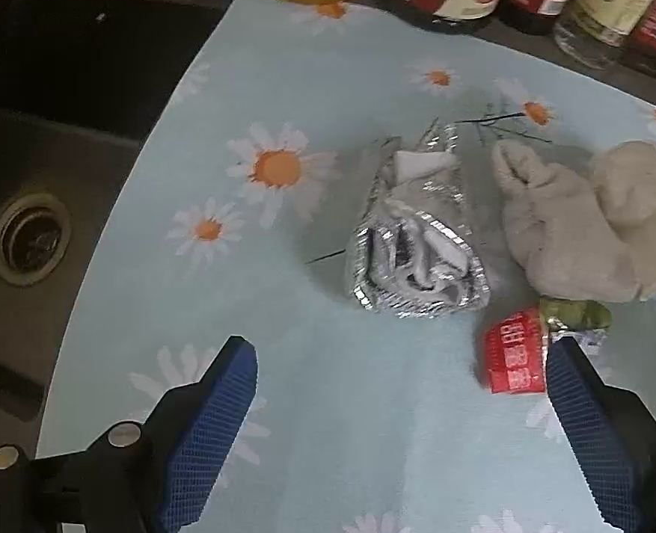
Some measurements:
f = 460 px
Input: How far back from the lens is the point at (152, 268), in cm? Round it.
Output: 22 cm
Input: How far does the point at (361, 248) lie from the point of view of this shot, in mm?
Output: 192 mm
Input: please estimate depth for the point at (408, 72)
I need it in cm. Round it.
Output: 30 cm
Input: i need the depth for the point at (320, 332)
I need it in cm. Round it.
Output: 22 cm
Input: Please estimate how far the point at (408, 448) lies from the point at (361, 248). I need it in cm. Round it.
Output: 9 cm
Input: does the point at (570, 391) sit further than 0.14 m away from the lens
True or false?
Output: False
